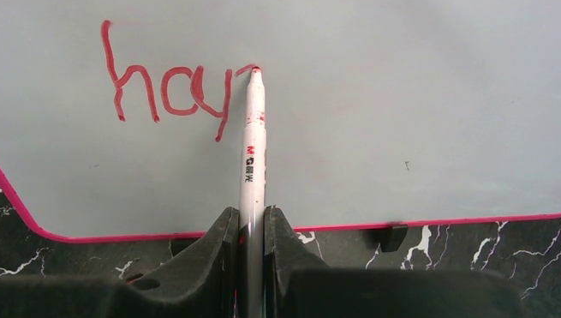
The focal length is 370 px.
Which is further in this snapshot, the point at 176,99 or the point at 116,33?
the point at 176,99

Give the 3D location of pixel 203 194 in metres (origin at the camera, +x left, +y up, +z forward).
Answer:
(0.048, -0.022, 0.227)

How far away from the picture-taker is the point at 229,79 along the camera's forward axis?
0.562 ft

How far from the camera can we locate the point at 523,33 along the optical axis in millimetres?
174

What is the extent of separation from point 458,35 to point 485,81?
0.116 ft

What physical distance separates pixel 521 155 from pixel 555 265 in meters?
0.173

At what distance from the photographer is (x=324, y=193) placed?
0.243 m

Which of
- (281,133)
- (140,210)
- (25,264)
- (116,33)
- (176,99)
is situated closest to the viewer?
(116,33)

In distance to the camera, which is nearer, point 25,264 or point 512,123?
point 512,123

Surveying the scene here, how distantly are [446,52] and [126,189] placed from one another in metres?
0.185

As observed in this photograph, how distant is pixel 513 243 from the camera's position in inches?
13.17

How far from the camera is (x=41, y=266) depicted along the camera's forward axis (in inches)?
10.17

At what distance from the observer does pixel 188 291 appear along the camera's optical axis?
0.067m

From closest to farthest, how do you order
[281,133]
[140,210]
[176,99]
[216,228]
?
[216,228]
[176,99]
[281,133]
[140,210]

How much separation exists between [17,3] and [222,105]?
0.088 meters

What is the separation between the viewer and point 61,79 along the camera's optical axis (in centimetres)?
15.9

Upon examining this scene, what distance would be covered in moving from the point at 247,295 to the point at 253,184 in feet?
0.148

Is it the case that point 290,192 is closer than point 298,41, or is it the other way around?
point 298,41

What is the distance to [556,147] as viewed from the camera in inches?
9.36

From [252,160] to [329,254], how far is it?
0.175m

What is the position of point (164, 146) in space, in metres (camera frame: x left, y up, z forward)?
(0.061, 0.007, 0.194)

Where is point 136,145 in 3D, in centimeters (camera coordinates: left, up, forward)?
(7.5, 0.7, 19.2)

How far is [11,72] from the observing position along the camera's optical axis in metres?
0.153
